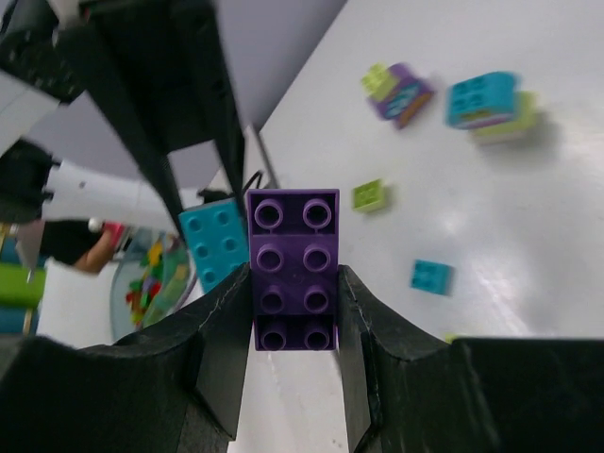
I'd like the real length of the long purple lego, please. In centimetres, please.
Around 6.2 centimetres long.
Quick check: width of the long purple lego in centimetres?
Roughly 3.2 centimetres.
